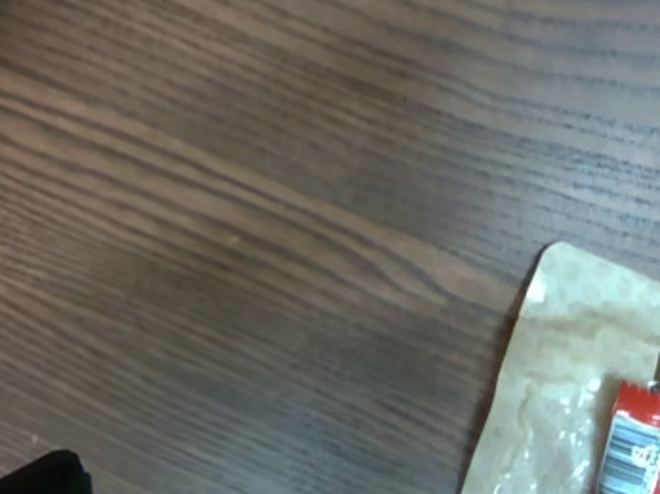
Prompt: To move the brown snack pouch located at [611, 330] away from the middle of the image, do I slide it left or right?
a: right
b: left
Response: a

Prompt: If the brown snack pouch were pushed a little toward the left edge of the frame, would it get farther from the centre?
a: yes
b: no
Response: b

